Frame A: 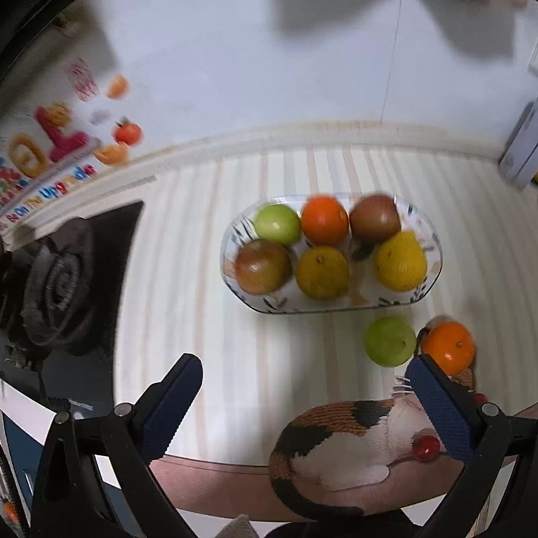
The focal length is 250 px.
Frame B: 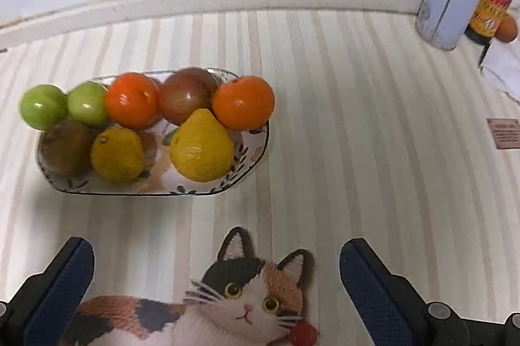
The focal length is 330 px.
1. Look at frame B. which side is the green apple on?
left
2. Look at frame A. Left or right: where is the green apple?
right
